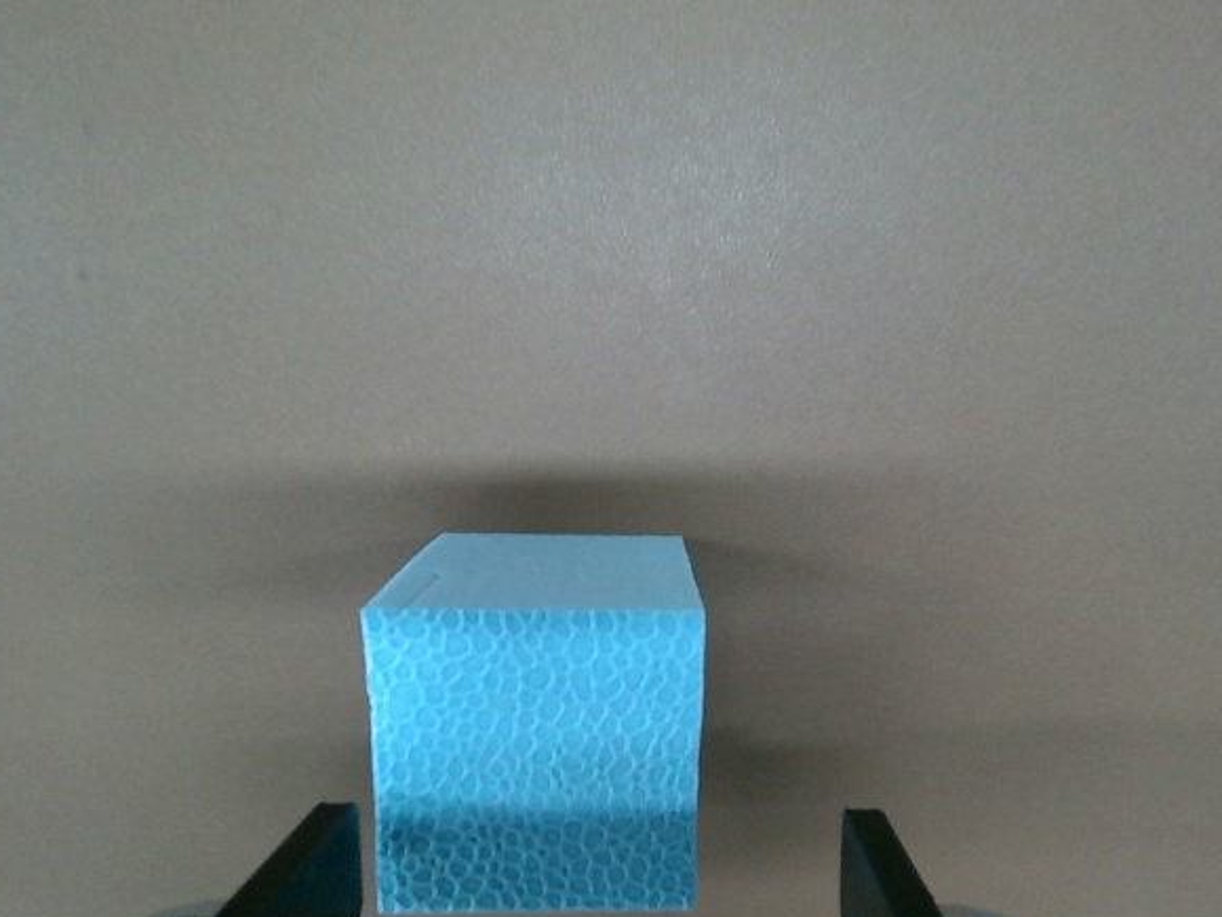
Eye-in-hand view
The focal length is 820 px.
true width of the blue block = 5.7 centimetres
range to the blue block = 14.0 centimetres
